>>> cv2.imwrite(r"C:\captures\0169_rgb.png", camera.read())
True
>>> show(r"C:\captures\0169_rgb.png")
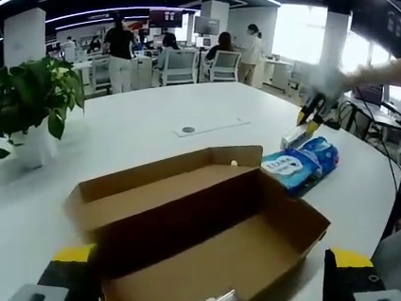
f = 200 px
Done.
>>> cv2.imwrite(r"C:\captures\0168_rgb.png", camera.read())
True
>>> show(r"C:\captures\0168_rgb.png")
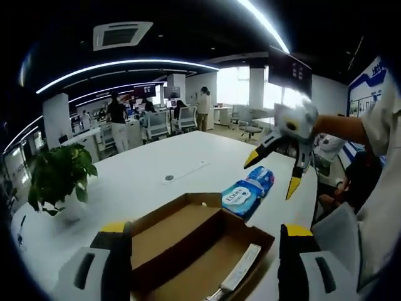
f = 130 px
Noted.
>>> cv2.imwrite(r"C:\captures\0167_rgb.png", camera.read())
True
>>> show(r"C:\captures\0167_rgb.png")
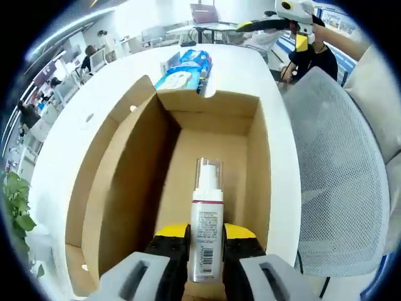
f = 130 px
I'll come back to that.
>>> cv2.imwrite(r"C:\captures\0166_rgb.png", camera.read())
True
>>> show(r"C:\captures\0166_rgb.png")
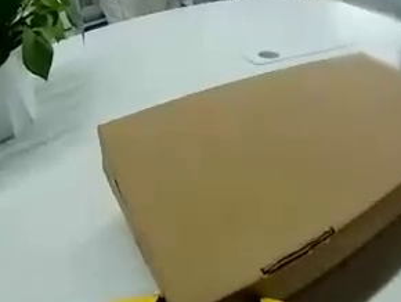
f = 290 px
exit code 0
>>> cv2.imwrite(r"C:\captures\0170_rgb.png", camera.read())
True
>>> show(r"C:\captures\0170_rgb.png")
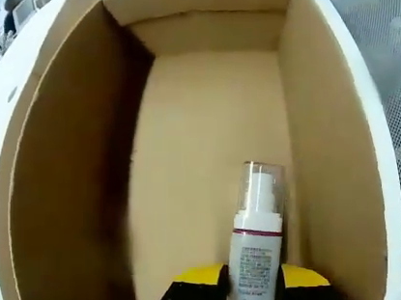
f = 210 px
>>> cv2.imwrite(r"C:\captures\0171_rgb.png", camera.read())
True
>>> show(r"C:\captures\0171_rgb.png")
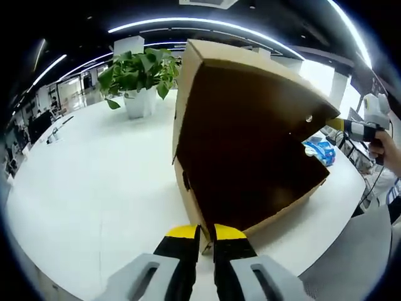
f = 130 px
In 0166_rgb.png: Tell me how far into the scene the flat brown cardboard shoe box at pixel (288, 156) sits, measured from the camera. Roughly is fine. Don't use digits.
Six inches
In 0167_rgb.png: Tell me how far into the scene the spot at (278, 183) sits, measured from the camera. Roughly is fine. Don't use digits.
Eight inches
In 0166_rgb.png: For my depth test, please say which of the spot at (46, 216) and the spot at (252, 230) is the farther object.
The spot at (46, 216)
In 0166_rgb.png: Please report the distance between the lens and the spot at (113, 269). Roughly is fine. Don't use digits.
Nine inches
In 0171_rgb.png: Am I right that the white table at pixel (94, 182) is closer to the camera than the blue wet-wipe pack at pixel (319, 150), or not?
Yes
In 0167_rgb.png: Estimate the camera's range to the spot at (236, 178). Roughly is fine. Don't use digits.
Eight inches
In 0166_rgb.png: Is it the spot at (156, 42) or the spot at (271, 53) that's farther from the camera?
The spot at (156, 42)
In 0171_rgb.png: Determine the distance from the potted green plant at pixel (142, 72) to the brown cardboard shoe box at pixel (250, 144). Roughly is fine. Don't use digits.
Sixteen inches
